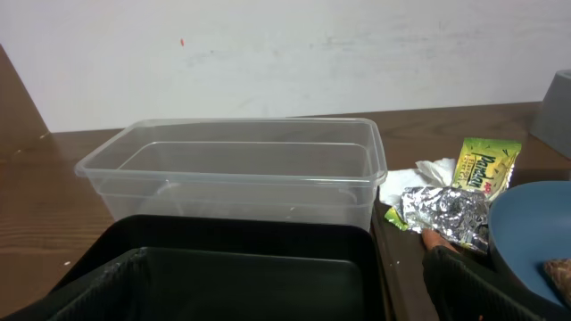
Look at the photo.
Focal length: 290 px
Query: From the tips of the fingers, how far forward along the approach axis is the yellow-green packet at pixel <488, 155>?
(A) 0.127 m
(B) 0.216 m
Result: B
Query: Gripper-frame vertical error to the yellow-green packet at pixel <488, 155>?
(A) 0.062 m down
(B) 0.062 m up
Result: A
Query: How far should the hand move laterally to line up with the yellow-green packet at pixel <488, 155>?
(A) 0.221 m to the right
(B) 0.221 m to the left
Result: A
